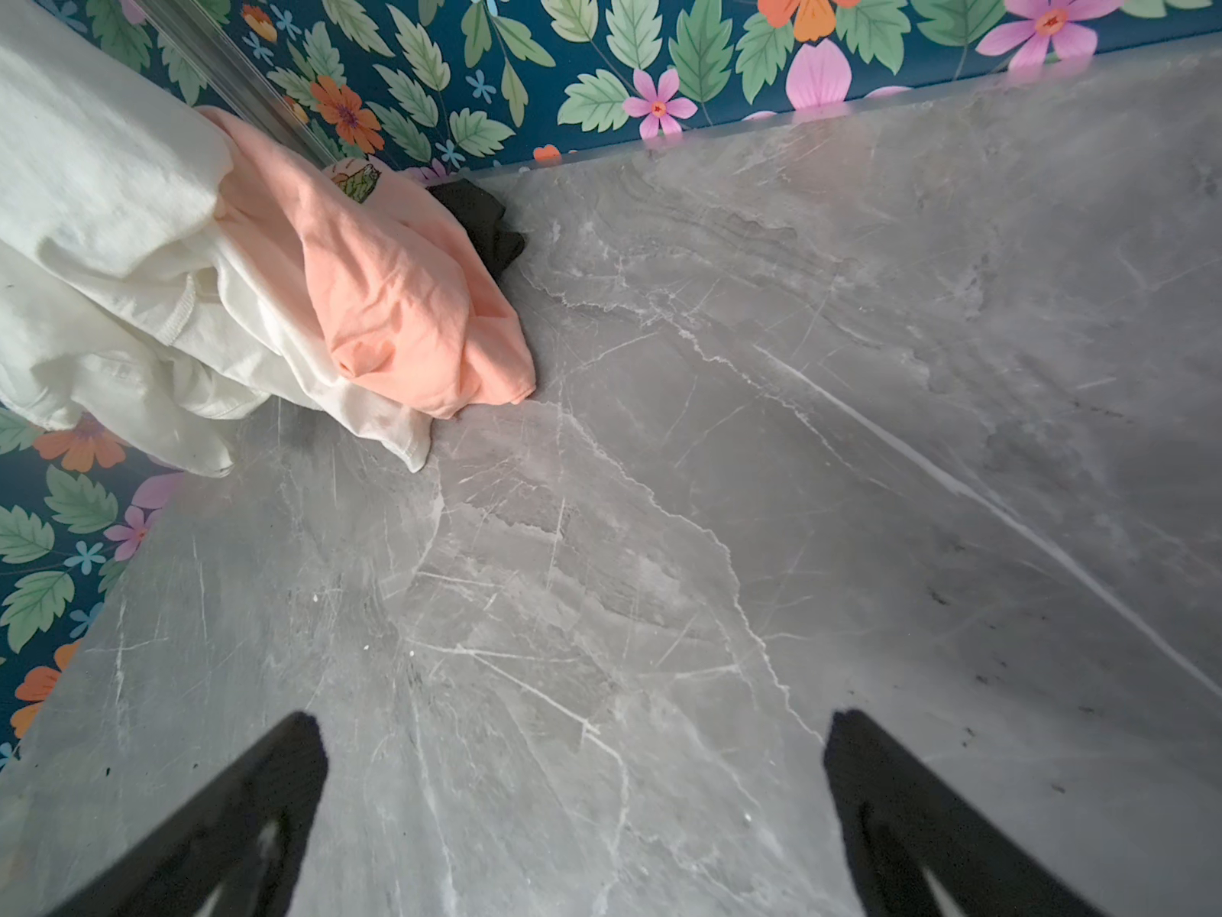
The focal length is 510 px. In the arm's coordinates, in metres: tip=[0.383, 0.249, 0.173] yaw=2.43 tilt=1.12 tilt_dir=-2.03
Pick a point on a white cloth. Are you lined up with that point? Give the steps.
White cloth: at (26, 157)
Going straight down, the gripper lands at: (739, 773)
Gap right in the picture ≈ -0.236 m
Gap up in the picture ≈ 0.229 m
Picture right, in the arm's axes = (cos(yaw), sin(yaw)) = (cos(2.43), sin(2.43)) = (-0.757, 0.653)
Picture up, in the arm's axes = (-sin(yaw), cos(yaw)) = (-0.653, -0.757)
Move = gap right × picture right + gap up × picture up = -0.236 × (-0.757, 0.653) + 0.229 × (-0.653, -0.757) = (0.029, -0.327) m
Goal = tip + move = (0.383, 0.249) + (0.029, -0.327) = (0.412, -0.078) m
Distance to move = √(0.029² + (-0.327)²) = 0.328 m
Lined up (within 0.02 m)? 0.328 ≥ 0.02, so no
